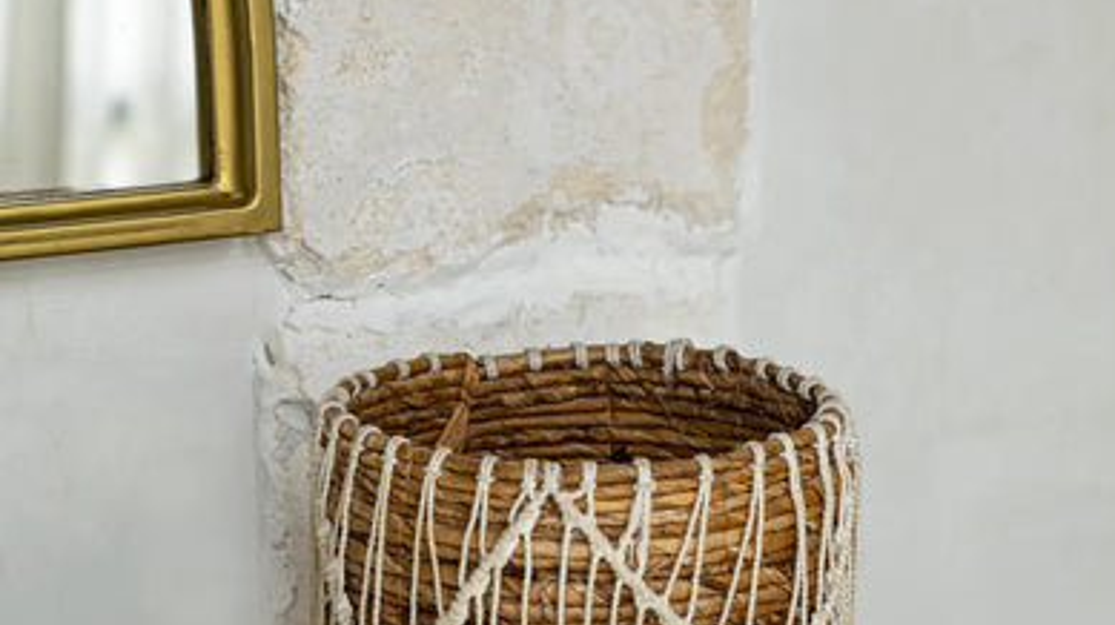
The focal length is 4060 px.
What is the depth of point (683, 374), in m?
2.027
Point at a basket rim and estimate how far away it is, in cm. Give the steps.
Position in the image: (591, 356)
Edges: (316, 408), (844, 408)
Span in the image = 844 − 316 = 528 px
True span ≈ 25.1 cm
Distance from the camera = focal length × true span ÷ span in the image = 4060 × 25.1 ÷ 528 = 193.0 cm
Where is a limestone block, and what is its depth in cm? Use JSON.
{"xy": [508, 64], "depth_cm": 209.9}
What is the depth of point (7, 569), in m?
1.981
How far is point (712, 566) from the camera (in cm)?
180.1
